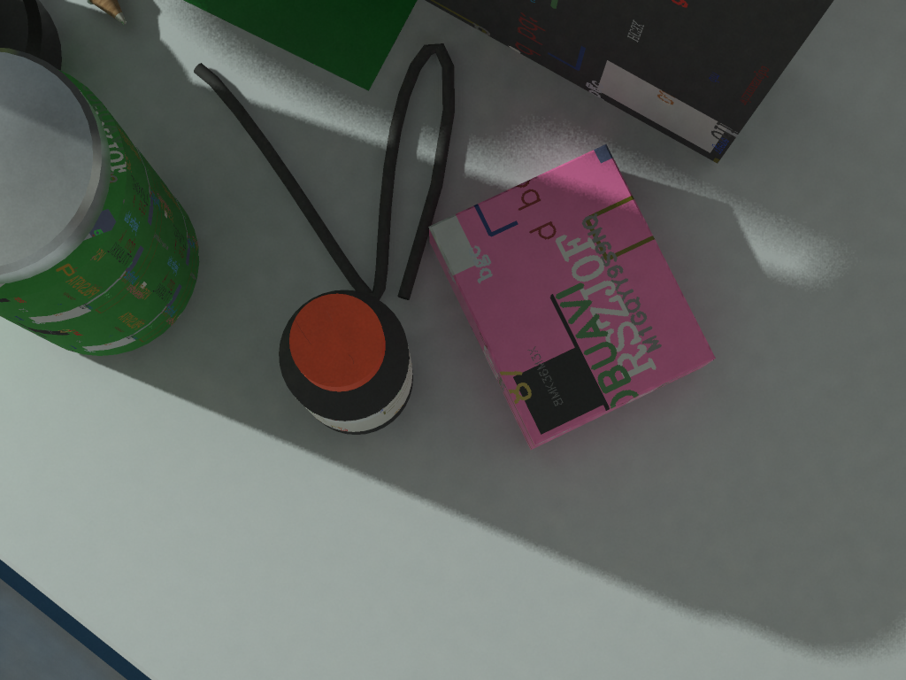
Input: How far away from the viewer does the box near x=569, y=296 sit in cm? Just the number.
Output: 50.7
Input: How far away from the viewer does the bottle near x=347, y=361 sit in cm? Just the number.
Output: 43.0
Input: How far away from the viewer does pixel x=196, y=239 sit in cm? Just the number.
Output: 53.2
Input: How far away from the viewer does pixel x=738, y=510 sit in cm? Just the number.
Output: 52.3
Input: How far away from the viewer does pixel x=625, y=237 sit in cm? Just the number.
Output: 51.0
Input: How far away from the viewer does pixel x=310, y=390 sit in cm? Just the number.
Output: 44.8
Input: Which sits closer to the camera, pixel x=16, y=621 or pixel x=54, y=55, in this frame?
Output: pixel x=54, y=55
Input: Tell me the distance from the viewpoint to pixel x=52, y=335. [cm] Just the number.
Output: 47.5
